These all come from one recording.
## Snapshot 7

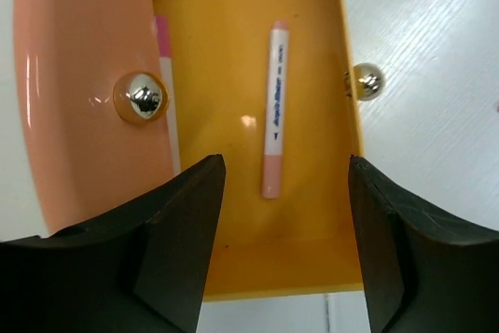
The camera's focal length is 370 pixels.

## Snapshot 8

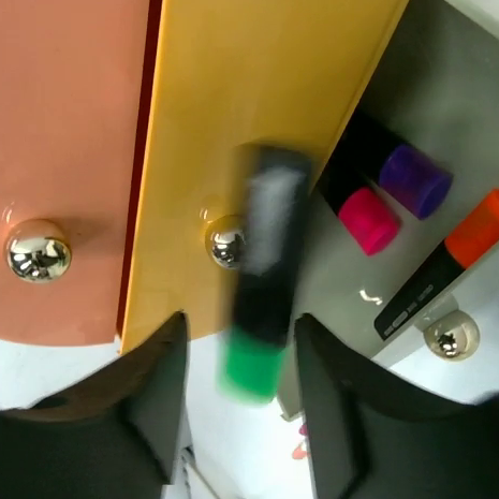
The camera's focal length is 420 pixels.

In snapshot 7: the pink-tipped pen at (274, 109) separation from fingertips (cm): 11
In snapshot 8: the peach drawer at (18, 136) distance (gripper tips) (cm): 9
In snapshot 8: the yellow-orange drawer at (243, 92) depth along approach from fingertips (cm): 4
